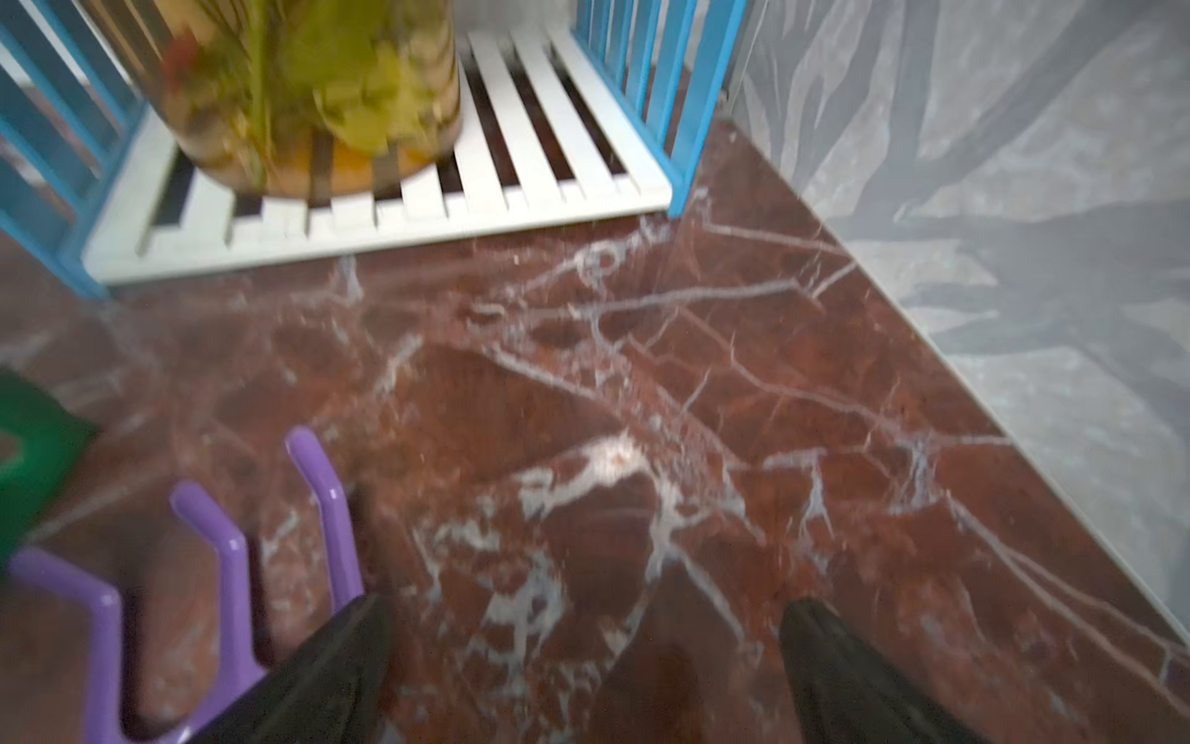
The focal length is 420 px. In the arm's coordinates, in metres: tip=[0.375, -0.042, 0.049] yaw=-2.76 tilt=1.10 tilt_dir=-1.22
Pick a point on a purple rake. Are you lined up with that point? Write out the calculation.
Purple rake: pixel (225, 581)
Spot straight below the gripper: (575, 638)
Gap right in the image ≈ -0.108 m
Gap up in the image ≈ 0.012 m
Image right, in the arm's axes = (cos(yaw), sin(yaw)) = (cos(-2.76), sin(-2.76)) = (-0.928, -0.372)
Image up, in the arm's axes = (-sin(yaw), cos(yaw)) = (0.372, -0.928)
Move = gap right · image right + gap up · image up = -0.108 · (-0.928, -0.372) + 0.012 · (0.372, -0.928) = (0.105, 0.029) m
Goal = tip + move = (0.375, -0.042) + (0.105, 0.029) = (0.480, -0.013) m
Length of the move = √(0.105² + 0.029²) = 0.109 m
Lined up (within 0.02 m)? 0.109 ≥ 0.02, so no
